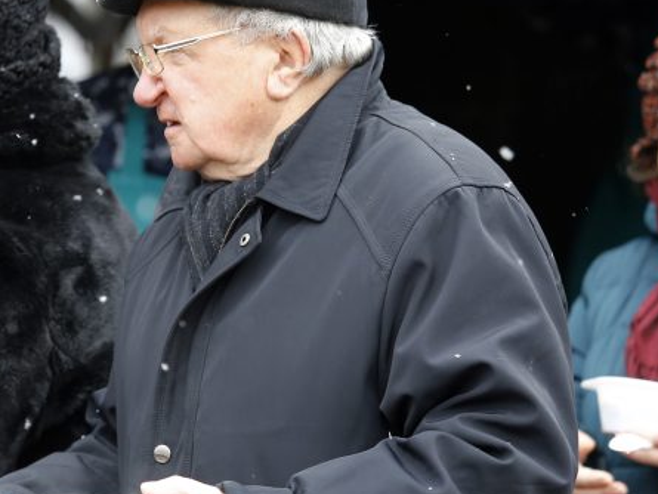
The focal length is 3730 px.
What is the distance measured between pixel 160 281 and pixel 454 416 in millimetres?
878

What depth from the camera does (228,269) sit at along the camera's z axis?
185 inches

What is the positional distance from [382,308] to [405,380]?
7.1 inches

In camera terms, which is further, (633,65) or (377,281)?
(633,65)

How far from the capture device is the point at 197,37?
4.87 m

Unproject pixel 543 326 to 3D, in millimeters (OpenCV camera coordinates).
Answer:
(255, 94, 4441)

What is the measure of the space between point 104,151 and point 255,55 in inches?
228

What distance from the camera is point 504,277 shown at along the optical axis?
4440mm

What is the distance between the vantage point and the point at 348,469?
427cm

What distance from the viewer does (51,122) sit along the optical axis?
20.5ft

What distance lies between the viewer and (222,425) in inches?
182

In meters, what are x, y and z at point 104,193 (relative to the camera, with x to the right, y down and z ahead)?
(-0.38, -0.09, 6.35)

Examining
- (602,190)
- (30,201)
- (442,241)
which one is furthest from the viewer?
(602,190)

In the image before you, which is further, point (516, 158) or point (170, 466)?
point (516, 158)

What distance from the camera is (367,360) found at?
4.52 meters

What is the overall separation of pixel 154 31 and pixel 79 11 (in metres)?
6.55

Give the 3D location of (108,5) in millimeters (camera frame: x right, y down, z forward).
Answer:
(-301, -331, 5100)

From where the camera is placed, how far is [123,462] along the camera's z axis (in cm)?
505

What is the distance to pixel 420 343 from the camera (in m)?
4.36

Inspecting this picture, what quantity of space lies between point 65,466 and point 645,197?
6143mm

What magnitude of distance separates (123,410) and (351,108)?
0.56 metres

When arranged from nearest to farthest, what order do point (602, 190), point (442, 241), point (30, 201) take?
point (442, 241) → point (30, 201) → point (602, 190)

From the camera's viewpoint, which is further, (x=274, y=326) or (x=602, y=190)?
(x=602, y=190)
